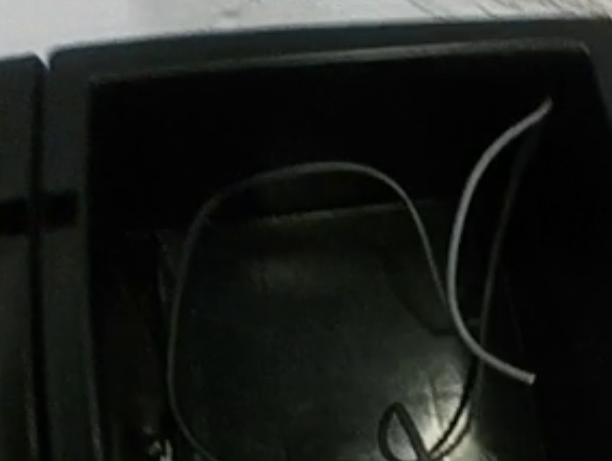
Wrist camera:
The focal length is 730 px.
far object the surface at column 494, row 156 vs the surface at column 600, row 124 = surface at column 494, row 156
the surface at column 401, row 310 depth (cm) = 20.0
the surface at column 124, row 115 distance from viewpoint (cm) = 14.4
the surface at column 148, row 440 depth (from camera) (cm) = 17.6
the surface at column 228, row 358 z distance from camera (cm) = 19.4
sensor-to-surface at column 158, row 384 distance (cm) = 18.7
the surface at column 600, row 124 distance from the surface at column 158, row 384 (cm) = 12.6
